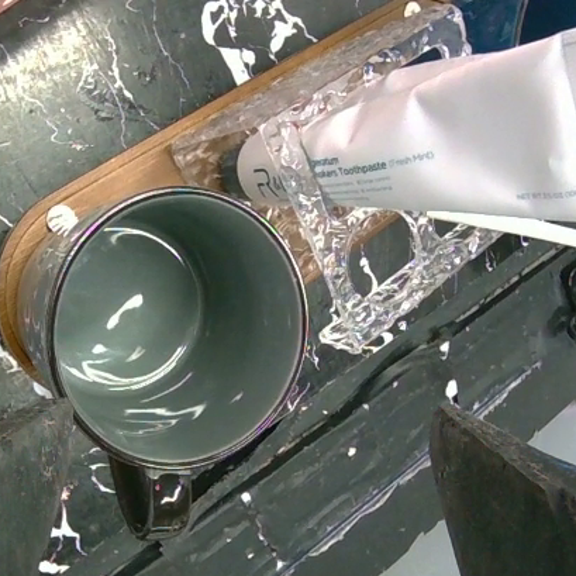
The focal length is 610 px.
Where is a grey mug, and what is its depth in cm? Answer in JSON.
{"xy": [162, 309], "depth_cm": 27.3}
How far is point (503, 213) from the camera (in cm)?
17.3
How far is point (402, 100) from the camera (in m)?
0.178
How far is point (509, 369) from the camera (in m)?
0.453
